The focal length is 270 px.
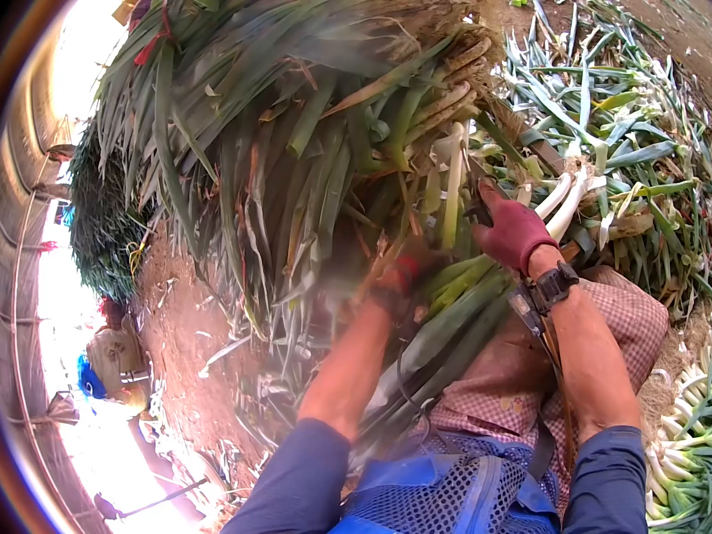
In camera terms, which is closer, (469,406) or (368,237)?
(469,406)

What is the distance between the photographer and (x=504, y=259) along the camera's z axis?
0.962ft

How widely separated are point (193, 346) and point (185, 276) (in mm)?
381

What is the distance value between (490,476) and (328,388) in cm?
20.5

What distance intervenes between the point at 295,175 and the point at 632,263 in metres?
0.820

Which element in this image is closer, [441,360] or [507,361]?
[507,361]

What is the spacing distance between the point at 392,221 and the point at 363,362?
11.98 inches

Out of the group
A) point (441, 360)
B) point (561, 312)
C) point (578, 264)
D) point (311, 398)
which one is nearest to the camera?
point (561, 312)

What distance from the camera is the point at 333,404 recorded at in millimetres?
292

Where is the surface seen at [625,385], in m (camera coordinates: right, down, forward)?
(0.251, 0.116, 0.142)

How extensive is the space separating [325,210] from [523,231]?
0.995ft

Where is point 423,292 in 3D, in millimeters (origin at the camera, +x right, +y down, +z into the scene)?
(100, 38, 396)

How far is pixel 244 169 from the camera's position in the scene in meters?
0.424

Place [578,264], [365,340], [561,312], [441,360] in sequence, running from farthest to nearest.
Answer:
1. [578,264]
2. [441,360]
3. [365,340]
4. [561,312]

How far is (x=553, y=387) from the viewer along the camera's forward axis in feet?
0.977

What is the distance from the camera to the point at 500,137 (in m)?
0.469

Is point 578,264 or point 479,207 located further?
point 578,264

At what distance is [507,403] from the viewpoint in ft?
1.039

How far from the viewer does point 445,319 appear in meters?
0.367

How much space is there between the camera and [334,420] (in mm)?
281

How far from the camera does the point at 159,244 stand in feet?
5.042

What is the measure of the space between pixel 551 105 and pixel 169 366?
7.588 ft

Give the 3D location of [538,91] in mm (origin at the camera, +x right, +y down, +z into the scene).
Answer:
(547, -570, 580)
